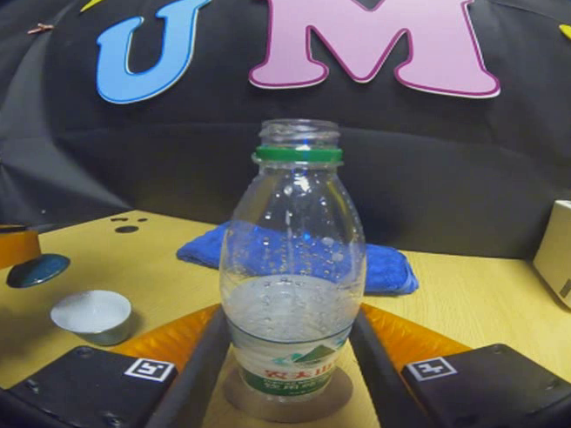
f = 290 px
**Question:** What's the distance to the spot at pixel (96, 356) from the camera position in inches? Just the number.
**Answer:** 2.8

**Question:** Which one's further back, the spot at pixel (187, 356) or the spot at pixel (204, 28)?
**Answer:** spot at pixel (204, 28)

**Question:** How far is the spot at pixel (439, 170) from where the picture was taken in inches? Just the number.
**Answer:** 19.7

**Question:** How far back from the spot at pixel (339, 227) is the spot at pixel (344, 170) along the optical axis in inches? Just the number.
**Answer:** 17.4

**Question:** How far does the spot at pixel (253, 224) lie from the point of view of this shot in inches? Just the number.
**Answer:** 4.4

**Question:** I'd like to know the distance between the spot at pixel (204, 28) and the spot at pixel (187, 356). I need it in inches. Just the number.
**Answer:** 28.1

